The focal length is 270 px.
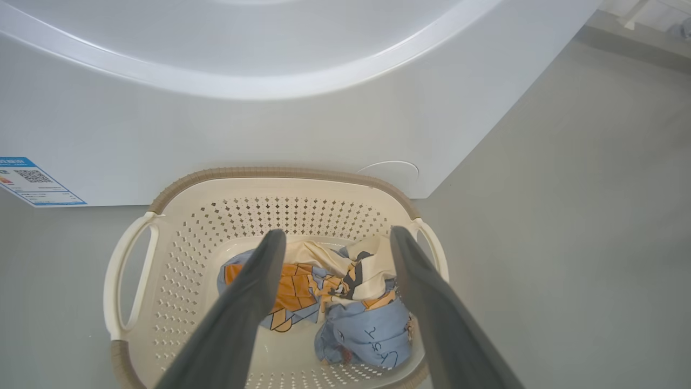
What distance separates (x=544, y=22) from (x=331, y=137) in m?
0.200

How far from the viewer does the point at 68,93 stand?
0.186 m

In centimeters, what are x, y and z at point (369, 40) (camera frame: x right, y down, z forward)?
(1.9, -11.4, 20.4)

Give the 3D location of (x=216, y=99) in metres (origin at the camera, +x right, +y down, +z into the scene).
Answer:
(-0.106, -0.072, 0.215)

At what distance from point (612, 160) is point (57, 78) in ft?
3.213

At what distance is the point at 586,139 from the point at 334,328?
30.33 inches

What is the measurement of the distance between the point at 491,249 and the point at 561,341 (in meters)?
0.157

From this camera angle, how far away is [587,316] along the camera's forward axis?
1.326 ft

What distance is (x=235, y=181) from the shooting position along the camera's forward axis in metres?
0.286

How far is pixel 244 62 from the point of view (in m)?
0.205

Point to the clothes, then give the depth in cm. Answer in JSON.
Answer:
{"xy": [345, 308], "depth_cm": 26.5}

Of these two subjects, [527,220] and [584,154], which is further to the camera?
[584,154]

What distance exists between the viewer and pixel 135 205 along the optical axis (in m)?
0.357

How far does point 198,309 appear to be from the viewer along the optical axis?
0.973 ft

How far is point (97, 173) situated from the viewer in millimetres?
272

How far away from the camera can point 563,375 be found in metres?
0.350

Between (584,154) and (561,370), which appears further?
(584,154)

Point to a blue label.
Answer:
(33, 180)

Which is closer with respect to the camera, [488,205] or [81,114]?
[81,114]
